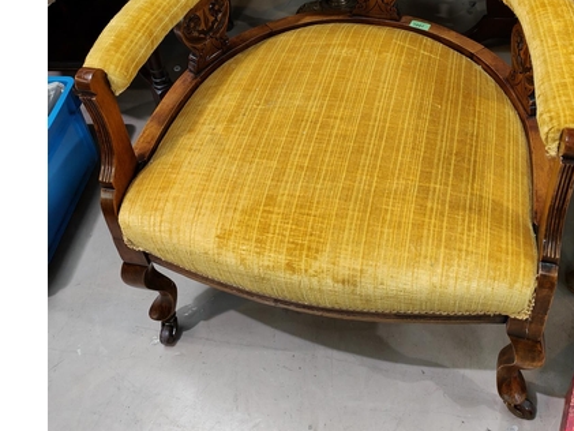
The range from the camera to the gold velvet armchair is 1.49 metres.
Looking at the upholstered seat cushion and the point at 322,18, what sits nearer the lens is the upholstered seat cushion.
The range from the camera to the point at 349,52 is 1.55 metres.
In the comparison between the point at 126,325 and the point at 426,134, the closer to the camera is the point at 426,134.
